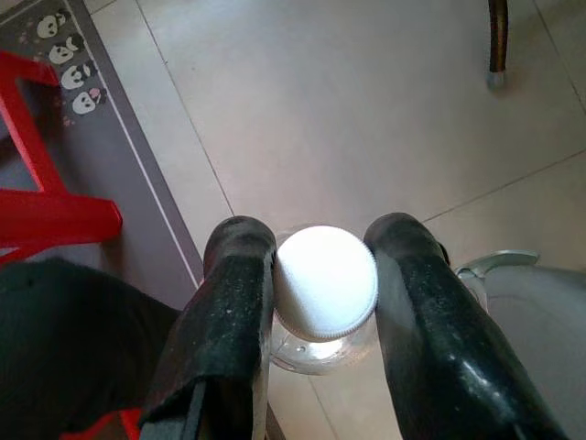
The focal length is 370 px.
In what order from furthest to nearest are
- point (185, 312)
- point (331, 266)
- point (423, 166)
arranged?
point (423, 166), point (331, 266), point (185, 312)

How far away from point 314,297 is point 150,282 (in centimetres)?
66.7

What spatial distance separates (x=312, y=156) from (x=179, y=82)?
0.277 meters

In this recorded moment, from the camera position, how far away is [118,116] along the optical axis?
684 millimetres

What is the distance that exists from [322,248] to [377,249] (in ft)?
0.042

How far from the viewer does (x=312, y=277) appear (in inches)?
3.41

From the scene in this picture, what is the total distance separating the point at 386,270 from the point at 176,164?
25.69 inches

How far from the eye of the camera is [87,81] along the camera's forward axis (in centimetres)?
68.7

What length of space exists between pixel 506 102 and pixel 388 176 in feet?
0.710

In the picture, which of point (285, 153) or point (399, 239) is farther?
point (285, 153)

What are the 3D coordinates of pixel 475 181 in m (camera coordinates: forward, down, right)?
(0.611, -0.063, 0.293)

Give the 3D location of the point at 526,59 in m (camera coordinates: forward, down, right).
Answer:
(0.585, -0.254, 0.360)

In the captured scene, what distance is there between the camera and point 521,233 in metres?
0.610

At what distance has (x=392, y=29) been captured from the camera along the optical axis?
0.614 m

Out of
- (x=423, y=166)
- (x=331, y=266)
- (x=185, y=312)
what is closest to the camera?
(x=185, y=312)

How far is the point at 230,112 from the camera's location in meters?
0.658

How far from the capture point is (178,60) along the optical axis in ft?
2.194

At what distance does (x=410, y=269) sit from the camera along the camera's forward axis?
71 millimetres

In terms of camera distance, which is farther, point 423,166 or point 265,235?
point 423,166

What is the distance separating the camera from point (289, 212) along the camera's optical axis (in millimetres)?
650

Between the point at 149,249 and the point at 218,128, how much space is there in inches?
10.01

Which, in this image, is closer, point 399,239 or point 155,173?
point 399,239

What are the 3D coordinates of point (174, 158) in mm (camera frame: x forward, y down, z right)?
(677, -113, -223)
